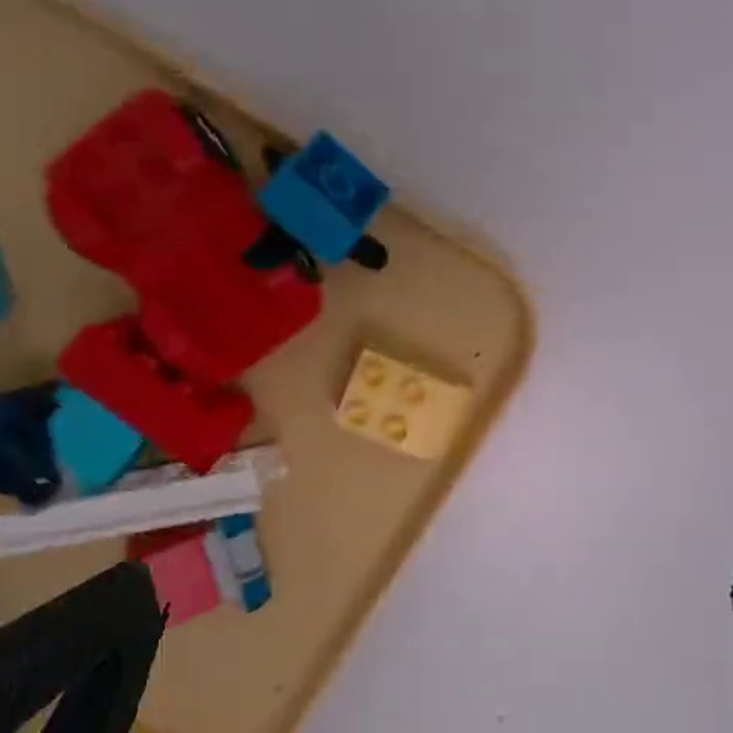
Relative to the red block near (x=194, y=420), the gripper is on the right.
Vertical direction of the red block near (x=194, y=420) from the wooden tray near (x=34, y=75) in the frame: down
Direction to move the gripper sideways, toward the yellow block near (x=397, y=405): left.
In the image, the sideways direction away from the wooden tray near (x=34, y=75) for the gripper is right.
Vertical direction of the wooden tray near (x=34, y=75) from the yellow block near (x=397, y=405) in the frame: up
